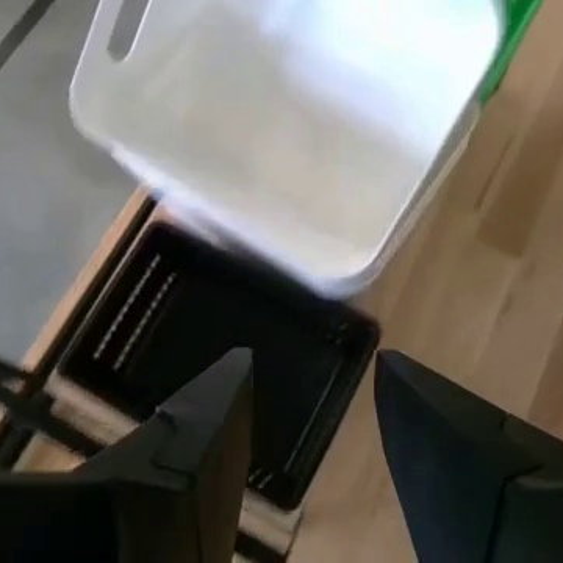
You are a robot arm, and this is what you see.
how much further forward from the gripper tips to the black basket at 207,315
I need it in mm. Format: JSON
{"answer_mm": 235}
Which way is the black basket at 207,315 from the gripper, left or right? Format: JSON
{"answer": "left"}
